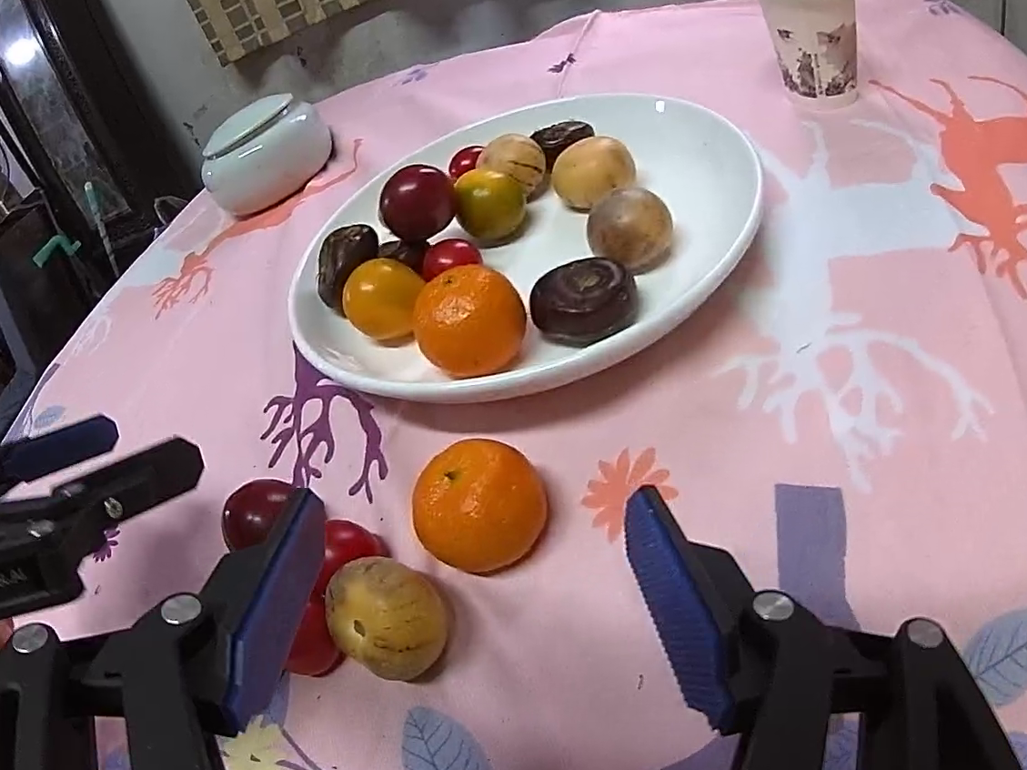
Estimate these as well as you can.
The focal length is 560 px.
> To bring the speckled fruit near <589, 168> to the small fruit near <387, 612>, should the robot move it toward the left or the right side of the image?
Left
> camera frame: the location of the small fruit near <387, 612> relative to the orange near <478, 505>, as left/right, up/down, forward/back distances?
2.6 centimetres to the left; 2.9 centimetres down; 1.6 centimetres back
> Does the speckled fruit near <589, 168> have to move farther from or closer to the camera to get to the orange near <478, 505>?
Closer
